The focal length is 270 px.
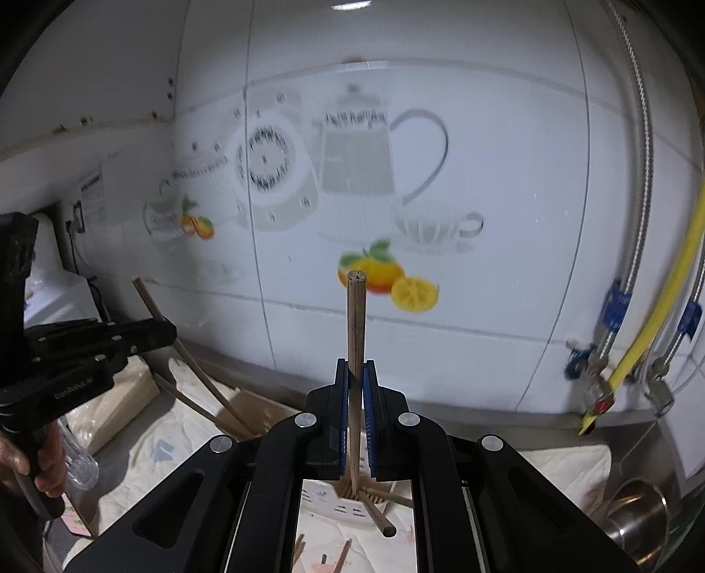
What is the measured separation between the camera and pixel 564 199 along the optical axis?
6.64 inches

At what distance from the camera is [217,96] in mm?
211

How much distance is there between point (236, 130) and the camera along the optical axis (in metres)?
0.226

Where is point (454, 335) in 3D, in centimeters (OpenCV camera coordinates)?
(10.5, 3.6, 26.1)

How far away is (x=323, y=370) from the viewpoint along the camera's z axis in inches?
13.34

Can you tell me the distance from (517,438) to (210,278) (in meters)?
0.455

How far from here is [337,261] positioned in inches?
10.38

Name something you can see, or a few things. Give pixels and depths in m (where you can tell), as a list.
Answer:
- pale patterned cloth [176,441]: 0.331 m
- steel pot [635,516]
- holder [328,503]: 0.224 m

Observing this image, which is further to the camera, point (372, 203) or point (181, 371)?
point (181, 371)

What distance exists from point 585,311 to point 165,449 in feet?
1.958

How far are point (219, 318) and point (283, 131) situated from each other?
0.876 feet

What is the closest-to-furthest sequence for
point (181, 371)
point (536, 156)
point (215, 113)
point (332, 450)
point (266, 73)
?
point (332, 450), point (536, 156), point (266, 73), point (215, 113), point (181, 371)

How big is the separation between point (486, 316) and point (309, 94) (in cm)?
26.8

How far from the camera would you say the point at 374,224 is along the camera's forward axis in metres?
0.236

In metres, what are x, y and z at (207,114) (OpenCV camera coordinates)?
(-0.165, -0.211, 0.224)

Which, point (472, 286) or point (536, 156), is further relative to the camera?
point (472, 286)

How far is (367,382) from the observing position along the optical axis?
10.3cm

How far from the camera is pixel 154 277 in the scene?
1.232 ft
